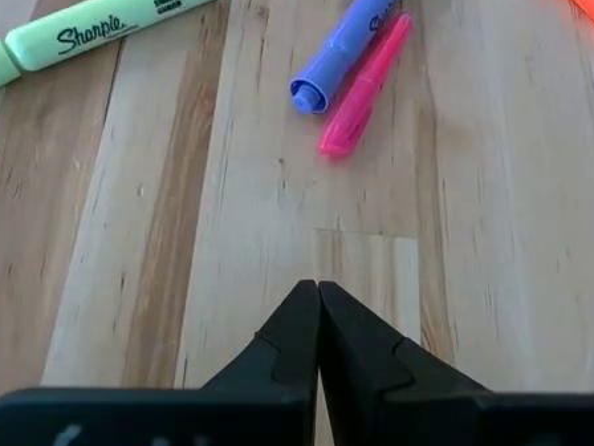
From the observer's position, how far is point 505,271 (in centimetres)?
17.5

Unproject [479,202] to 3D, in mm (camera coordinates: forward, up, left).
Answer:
(184, 9, -77)

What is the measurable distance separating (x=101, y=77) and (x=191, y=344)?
12.1cm

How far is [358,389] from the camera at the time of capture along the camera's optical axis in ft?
0.229

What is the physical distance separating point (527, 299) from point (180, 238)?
0.453ft

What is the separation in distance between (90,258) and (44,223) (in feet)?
0.076

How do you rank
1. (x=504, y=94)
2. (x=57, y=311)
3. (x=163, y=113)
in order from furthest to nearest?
(x=504, y=94)
(x=163, y=113)
(x=57, y=311)

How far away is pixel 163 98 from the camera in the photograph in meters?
0.184

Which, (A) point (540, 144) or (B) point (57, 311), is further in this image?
(A) point (540, 144)

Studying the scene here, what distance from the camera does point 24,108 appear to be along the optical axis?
6.85 inches

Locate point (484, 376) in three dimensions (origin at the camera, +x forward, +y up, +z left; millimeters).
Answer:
(159, -57, -69)

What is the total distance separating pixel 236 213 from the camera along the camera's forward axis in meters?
0.170

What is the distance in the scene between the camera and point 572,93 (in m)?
0.212

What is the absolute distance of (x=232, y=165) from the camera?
0.176 metres

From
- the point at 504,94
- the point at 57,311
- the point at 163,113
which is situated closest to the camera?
the point at 57,311

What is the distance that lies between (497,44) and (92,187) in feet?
0.662

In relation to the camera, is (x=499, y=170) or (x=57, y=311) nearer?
(x=57, y=311)

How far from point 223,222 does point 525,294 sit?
0.123m

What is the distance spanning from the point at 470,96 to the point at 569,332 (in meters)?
0.111

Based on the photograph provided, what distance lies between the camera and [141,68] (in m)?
0.187

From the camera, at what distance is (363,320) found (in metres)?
0.082

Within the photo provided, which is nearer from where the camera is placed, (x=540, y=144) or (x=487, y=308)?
(x=487, y=308)

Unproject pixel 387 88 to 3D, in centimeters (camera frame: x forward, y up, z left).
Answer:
(19.9, 6.2, -4.1)
